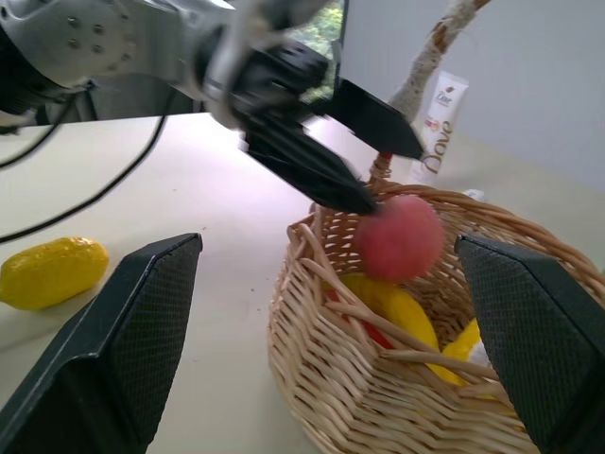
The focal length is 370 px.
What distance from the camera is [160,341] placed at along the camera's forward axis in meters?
0.07

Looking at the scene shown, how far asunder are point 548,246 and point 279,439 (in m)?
0.22

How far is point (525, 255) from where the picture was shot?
0.08m

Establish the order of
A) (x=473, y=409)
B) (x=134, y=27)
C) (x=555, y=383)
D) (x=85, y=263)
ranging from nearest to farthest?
(x=555, y=383) → (x=473, y=409) → (x=134, y=27) → (x=85, y=263)

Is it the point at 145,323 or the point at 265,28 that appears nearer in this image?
the point at 145,323

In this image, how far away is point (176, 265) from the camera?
82 millimetres

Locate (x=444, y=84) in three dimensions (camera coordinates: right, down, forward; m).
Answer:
(0.196, -0.190, 0.502)

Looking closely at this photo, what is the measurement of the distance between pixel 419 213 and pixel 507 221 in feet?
0.33

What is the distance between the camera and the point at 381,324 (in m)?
0.16

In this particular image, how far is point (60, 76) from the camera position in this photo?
209 mm

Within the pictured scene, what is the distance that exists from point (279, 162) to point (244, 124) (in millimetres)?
26

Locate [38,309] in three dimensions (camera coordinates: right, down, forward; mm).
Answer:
(-196, 63, 279)

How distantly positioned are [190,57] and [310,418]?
215mm

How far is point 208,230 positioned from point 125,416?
334 mm

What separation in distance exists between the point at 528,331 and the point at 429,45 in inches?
7.33

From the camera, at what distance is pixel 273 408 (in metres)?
0.23

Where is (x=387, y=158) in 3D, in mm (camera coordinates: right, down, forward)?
(61, -47, 260)

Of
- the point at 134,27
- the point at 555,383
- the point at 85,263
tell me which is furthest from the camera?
the point at 85,263

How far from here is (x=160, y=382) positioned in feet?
0.23

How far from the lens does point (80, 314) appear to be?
0.206 feet

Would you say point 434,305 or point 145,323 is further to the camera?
point 434,305

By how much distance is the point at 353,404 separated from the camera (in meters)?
0.17

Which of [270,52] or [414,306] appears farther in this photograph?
[414,306]
